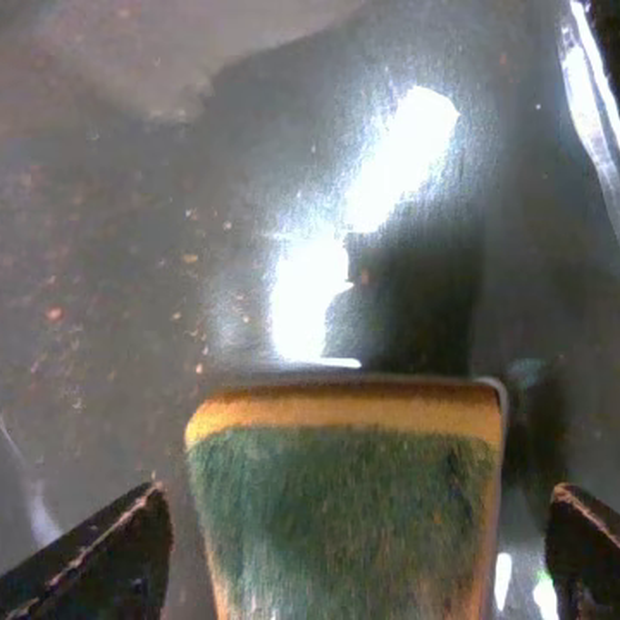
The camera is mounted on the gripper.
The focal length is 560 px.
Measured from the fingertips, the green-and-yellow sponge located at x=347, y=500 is 0.1 inches away.
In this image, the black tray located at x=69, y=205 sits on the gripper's left.
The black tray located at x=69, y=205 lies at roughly 4.7 inches from the camera.
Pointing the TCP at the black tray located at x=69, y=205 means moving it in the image up.
